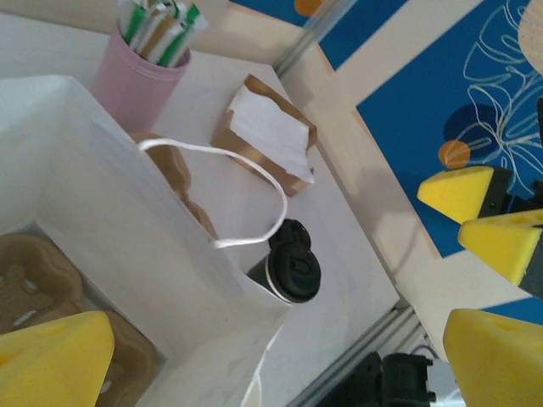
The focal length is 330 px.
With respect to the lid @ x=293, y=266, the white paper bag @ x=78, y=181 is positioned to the left in the frame.
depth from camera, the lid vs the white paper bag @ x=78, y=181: farther
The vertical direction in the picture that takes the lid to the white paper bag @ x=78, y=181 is up.
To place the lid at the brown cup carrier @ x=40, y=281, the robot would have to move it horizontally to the left in the image.
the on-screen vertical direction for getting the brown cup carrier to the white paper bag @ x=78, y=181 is up
